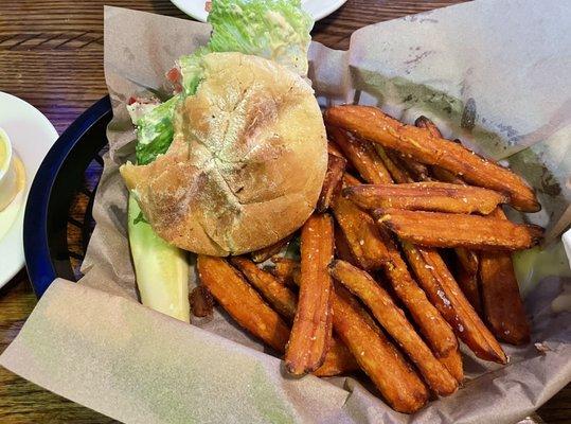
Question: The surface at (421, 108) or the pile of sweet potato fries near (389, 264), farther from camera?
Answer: the surface at (421, 108)

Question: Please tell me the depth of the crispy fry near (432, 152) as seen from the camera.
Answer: 49.4 centimetres

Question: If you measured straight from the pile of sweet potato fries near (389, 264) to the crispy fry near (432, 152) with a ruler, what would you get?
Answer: 6.9 centimetres

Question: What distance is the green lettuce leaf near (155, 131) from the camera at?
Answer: 51.6 centimetres

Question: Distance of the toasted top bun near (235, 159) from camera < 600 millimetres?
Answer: yes

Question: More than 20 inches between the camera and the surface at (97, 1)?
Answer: yes

